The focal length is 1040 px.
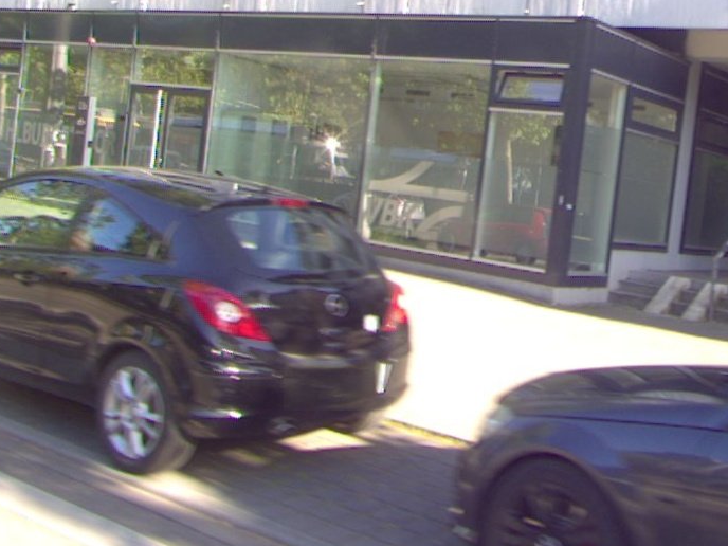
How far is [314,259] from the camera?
19.5 ft

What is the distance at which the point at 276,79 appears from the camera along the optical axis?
21595mm

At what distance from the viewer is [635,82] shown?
16289 mm

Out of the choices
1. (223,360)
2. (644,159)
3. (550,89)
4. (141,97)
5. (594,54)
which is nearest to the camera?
(223,360)

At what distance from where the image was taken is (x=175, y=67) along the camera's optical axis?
81.1 feet

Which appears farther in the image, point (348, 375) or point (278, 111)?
point (278, 111)

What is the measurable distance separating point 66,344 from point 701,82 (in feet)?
48.2

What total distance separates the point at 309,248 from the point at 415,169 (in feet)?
37.6

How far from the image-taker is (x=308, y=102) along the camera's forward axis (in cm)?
2232

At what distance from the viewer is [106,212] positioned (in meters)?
6.11

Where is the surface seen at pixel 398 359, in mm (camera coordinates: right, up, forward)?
(216, -479, 6180)

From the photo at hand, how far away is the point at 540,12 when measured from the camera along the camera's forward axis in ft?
59.3

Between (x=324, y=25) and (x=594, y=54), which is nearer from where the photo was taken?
(x=594, y=54)

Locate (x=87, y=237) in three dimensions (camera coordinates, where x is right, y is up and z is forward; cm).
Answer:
(-146, 19, 614)

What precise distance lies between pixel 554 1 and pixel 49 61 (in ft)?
46.2

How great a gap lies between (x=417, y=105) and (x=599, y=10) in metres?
5.92

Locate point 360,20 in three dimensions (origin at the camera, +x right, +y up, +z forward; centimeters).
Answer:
(-2, 414, 1804)

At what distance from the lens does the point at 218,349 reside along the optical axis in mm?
5359

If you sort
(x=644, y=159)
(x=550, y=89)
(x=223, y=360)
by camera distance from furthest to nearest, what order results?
(x=644, y=159), (x=550, y=89), (x=223, y=360)

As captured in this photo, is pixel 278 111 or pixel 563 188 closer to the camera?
pixel 563 188

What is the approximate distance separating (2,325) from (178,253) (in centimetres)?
140

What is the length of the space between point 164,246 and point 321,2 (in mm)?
16911

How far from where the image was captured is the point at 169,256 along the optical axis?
18.5 feet
